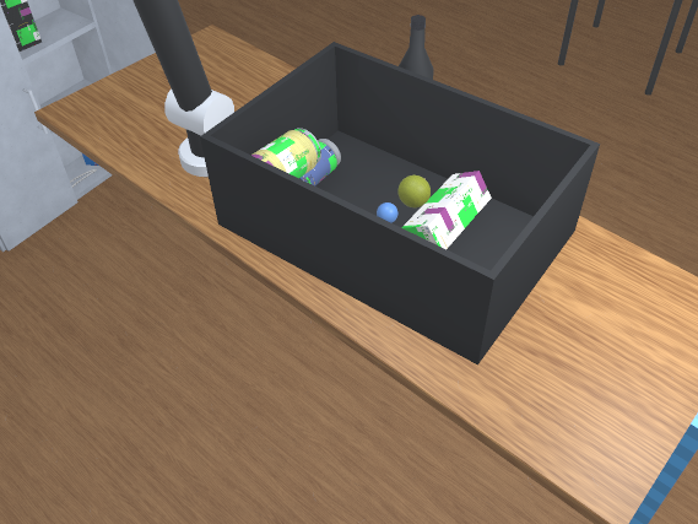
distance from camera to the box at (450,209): 1.39 m.
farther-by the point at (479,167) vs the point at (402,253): 0.32 m.
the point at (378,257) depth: 1.22 m.
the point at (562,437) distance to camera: 1.14 m.
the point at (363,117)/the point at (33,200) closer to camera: The point at (363,117).
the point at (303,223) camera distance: 1.30 m.
